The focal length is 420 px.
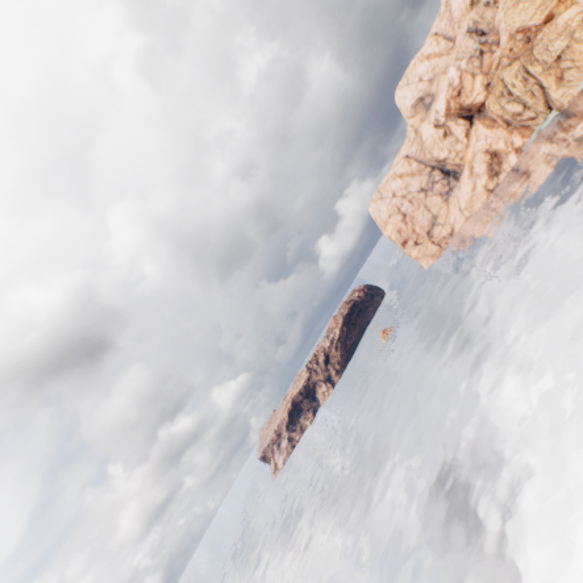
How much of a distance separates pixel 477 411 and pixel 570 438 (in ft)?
61.3

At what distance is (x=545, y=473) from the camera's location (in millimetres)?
38085

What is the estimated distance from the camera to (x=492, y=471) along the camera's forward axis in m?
45.3

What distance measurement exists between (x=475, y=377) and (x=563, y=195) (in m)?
35.6

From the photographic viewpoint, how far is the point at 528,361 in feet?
173

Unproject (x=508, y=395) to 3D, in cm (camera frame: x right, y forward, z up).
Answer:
(2742, 5187, -1331)

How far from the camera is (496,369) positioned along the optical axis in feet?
192

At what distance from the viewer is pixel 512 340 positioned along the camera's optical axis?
195 feet

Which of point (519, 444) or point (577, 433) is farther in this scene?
point (519, 444)

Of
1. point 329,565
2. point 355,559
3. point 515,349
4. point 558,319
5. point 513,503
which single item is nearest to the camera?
point 513,503

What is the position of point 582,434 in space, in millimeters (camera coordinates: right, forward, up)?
(26494, 37045, -13172)

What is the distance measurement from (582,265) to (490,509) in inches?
1315

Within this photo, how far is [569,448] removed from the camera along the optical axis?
3743cm

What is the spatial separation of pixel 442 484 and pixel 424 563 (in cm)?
1038

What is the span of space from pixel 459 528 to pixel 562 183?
6275cm

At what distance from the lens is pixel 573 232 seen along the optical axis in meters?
62.6

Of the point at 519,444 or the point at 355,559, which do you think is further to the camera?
the point at 355,559

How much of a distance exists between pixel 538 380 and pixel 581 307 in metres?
9.96

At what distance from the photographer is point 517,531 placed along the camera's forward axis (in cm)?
3665

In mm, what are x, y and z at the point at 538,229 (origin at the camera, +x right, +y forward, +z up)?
(42727, 74610, 10100)

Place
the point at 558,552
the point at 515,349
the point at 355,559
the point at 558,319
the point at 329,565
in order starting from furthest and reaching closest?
the point at 329,565 → the point at 355,559 → the point at 515,349 → the point at 558,319 → the point at 558,552

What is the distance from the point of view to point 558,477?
119ft

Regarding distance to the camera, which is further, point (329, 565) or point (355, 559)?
point (329, 565)
